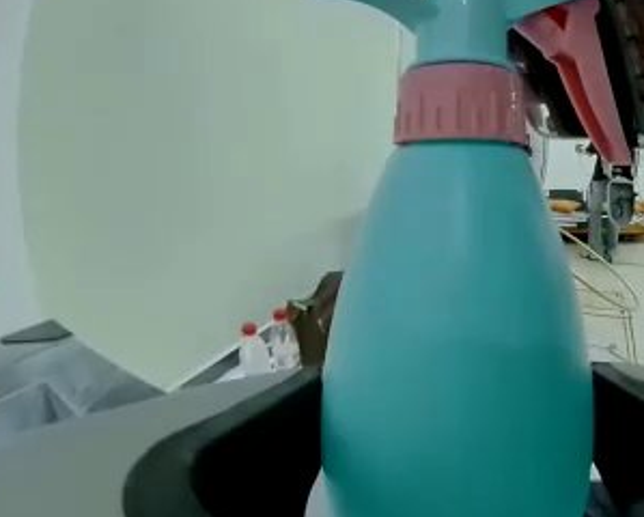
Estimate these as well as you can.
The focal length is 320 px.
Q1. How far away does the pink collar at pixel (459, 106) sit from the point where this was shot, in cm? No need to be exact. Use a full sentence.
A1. The z-distance from the camera to the pink collar at pixel (459, 106) is 7 centimeters.

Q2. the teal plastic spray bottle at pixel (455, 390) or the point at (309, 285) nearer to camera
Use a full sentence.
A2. Looking at the teal plastic spray bottle at pixel (455, 390) and the point at (309, 285), what sits nearer the lens is the teal plastic spray bottle at pixel (455, 390).

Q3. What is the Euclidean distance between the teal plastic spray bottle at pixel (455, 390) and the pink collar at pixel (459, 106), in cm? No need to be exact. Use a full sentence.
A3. The vector from the teal plastic spray bottle at pixel (455, 390) to the pink collar at pixel (459, 106) has a length of 7 centimeters.

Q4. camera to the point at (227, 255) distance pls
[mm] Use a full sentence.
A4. Looking through the camera, the point at (227, 255) is about 862 millimeters away.

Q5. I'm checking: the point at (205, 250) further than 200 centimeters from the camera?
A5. No.

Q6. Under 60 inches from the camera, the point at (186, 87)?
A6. Yes.

